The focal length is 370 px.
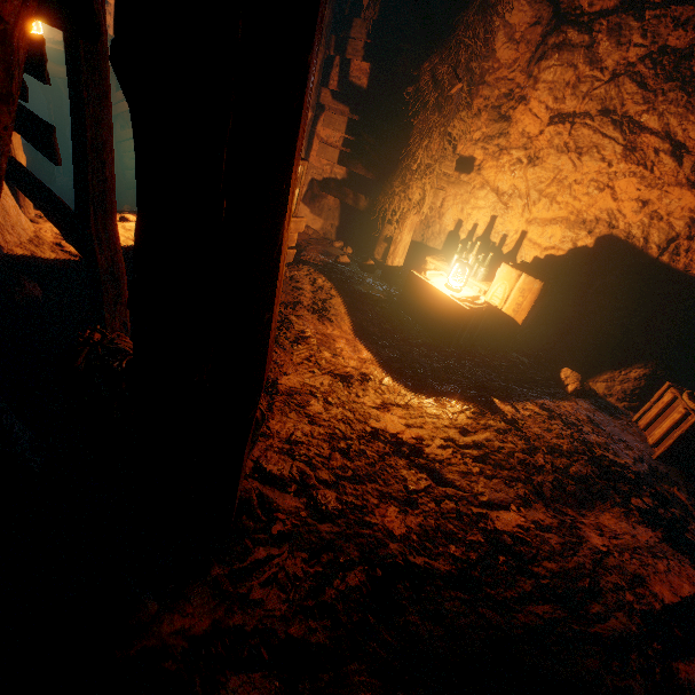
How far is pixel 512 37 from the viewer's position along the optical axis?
438 centimetres

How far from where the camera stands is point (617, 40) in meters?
3.83

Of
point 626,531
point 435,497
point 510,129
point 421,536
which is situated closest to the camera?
point 421,536

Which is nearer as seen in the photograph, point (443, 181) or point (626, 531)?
point (626, 531)

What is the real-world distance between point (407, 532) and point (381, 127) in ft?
19.8

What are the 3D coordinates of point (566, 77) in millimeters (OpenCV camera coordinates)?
(2510, -3102, 4136)

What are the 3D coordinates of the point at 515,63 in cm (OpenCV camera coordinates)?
(209, -353, 448)

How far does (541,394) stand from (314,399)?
275 cm

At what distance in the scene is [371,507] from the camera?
2.56m

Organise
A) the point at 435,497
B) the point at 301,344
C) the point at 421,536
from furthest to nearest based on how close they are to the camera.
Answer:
the point at 301,344
the point at 435,497
the point at 421,536

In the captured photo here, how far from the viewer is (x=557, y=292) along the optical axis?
513 cm

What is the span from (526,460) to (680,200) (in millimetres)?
3429

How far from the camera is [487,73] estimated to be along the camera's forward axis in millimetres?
4667

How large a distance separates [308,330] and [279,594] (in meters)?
2.64

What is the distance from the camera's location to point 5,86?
1247 mm

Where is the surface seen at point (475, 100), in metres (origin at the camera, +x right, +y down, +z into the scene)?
(1.73, -3.34, 4.88)

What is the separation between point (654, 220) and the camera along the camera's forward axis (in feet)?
13.7

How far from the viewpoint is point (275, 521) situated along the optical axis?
7.51 feet

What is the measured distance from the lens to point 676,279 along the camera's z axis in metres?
4.15

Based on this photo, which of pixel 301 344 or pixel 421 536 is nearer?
pixel 421 536

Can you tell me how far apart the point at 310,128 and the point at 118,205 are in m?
9.66

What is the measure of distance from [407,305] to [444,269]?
0.86m

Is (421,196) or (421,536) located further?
(421,196)
